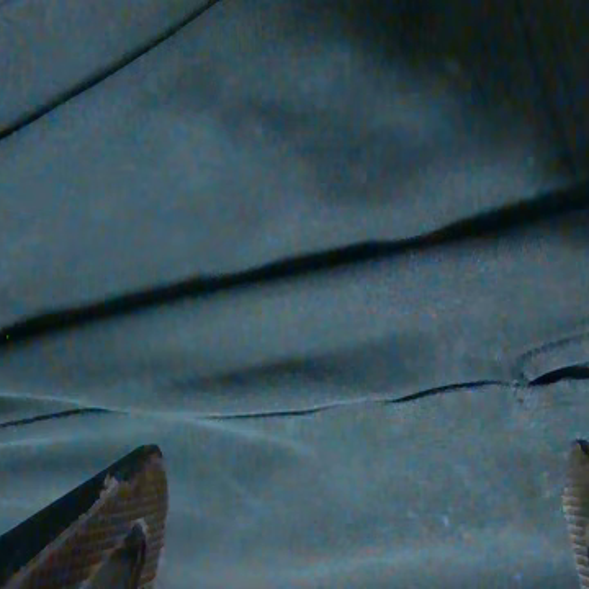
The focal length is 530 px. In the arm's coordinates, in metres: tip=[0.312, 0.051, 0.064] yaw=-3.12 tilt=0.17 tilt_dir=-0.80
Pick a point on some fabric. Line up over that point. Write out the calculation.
Fabric: at (265, 236)
Spot straight below the gripper: (390, 329)
Offset right in the image ≈ -0.038 m
Offset up in the image ≈ 0.029 m
Image right, in the arm's axes = (cos(yaw), sin(yaw)) = (cos(-3.12), sin(-3.12)) = (-1.000, -0.022)
Image up, in the arm's axes = (-sin(yaw), cos(yaw)) = (0.022, -1.000)
Move = offset right × image right + offset up × image up = -0.038 × (-1.000, -0.022) + 0.029 × (0.022, -1.000) = (0.039, -0.028) m
Goal = tip + move = (0.312, 0.051) + (0.039, -0.028) = (0.351, 0.023) m
Length of the move = √(0.039² + (-0.028)²) = 0.048 m
Already lined up (within 0.02 m)? 0.048 ≥ 0.02, so no
